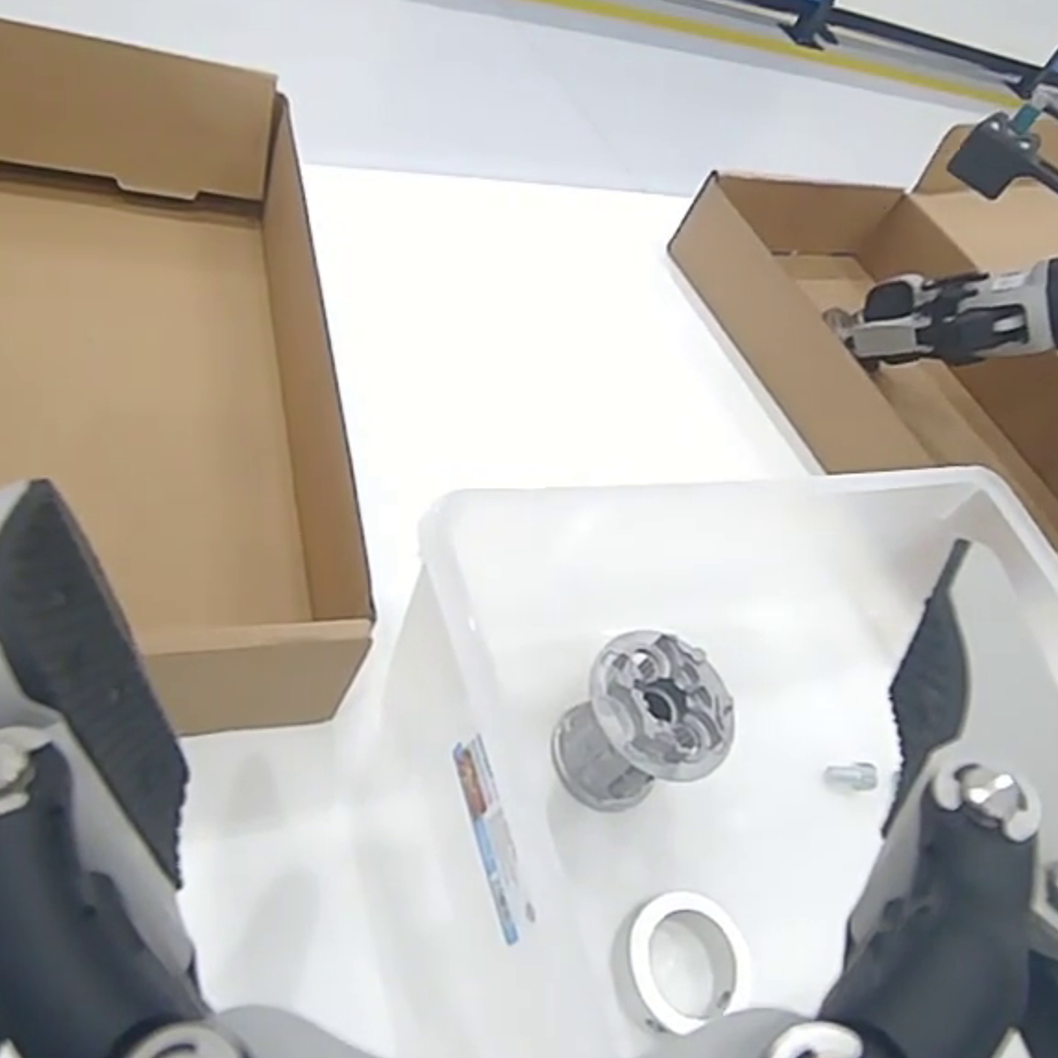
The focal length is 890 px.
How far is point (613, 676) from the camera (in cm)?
33.2
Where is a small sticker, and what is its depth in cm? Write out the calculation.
Location: (491, 827)
Edges: (462, 744), (522, 935)
Size in the image = sqrt((522 - 462)**2 + (935 - 744)**2) = 200 px
Physical size ~ 5.7 cm
Distance from the camera = focal length * physical size / size in the image = 890 * 5.7 / 200 = 25.4 cm
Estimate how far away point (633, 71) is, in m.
2.10
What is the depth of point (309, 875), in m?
0.30
